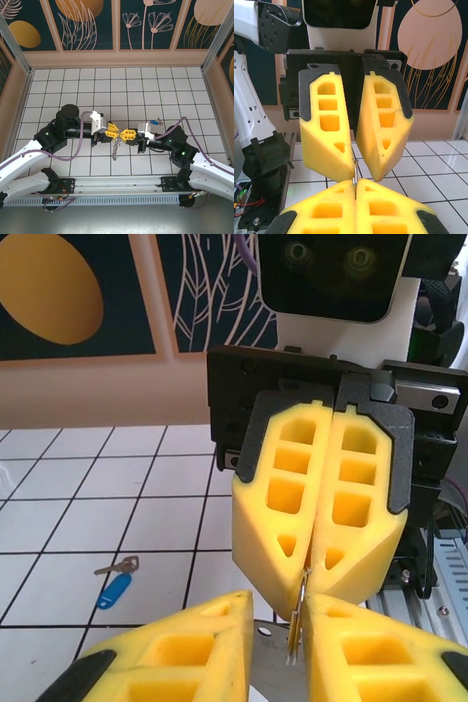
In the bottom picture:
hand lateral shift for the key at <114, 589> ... Left 18.4 cm
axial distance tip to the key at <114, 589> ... 26.6 cm
